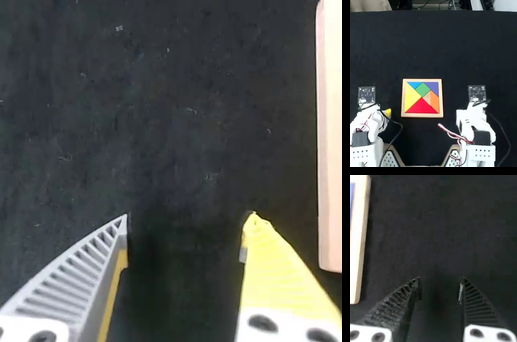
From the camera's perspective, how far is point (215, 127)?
145 mm

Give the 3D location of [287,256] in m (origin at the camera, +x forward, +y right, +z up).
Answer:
(0.101, 0.035, -0.026)

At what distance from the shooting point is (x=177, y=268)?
138 millimetres

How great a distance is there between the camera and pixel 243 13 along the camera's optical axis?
0.151 meters

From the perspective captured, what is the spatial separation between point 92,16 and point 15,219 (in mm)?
100

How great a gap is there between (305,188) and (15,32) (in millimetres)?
149

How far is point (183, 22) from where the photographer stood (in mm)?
150

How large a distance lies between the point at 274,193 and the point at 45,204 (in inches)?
3.91

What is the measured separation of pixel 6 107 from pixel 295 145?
5.12 inches

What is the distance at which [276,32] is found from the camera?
0.150 m

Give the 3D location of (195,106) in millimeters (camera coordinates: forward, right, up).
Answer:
(146, 11, 29)

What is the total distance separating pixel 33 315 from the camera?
75 mm

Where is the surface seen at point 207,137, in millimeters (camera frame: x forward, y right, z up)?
(144, 16, 15)

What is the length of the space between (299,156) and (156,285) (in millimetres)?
82

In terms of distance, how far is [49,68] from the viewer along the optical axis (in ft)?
0.479

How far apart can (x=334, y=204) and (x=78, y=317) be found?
11.1 cm

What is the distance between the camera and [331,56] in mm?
145

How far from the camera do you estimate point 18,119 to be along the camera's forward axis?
0.470ft
